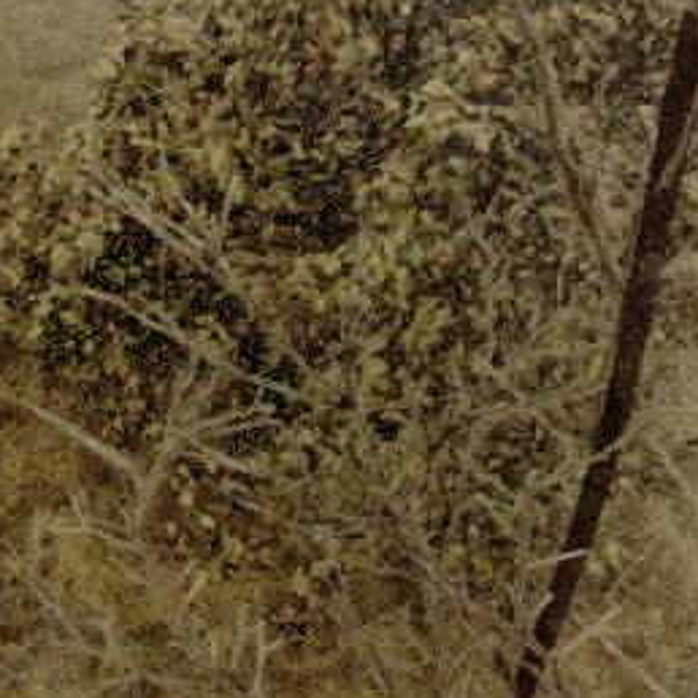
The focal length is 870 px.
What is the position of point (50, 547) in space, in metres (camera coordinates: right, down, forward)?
(-1.95, 1.27, 5.76)

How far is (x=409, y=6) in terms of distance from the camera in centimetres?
462

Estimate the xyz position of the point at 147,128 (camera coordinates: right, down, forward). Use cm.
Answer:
(-99, -110, 416)

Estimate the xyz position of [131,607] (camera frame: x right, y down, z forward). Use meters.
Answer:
(-1.51, 1.71, 6.23)

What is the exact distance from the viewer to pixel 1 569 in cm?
577

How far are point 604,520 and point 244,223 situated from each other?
4.49m

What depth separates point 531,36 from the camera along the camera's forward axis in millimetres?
2083

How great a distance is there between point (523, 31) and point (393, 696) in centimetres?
519

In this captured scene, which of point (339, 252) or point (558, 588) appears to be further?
point (339, 252)

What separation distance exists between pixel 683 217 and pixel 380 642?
363cm

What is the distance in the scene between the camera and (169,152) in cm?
430

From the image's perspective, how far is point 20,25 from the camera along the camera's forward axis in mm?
10376

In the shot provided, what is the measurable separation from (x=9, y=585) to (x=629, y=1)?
4.88 m

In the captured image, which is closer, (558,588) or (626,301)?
(626,301)

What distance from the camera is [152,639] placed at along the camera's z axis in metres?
6.14

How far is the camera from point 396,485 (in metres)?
5.09

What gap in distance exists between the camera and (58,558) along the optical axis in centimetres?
570

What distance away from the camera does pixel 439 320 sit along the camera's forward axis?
4615mm

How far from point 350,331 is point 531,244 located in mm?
4188

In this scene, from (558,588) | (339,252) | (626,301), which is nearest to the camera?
(626,301)

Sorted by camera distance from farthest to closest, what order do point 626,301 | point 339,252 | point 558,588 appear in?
point 339,252 → point 558,588 → point 626,301

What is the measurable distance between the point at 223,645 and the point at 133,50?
148 inches
